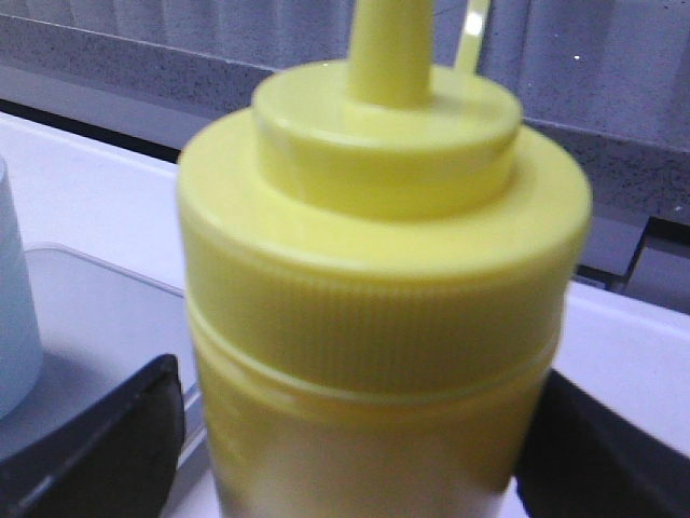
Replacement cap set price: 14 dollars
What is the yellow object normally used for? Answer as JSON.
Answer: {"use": "holding and dispensing sauce or other liquids"}
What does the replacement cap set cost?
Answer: The replacement cap set costs 14 dollars.
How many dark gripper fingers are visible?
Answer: Two fingers
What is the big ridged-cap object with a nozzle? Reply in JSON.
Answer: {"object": "squeeze bottle"}
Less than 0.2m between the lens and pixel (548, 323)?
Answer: yes
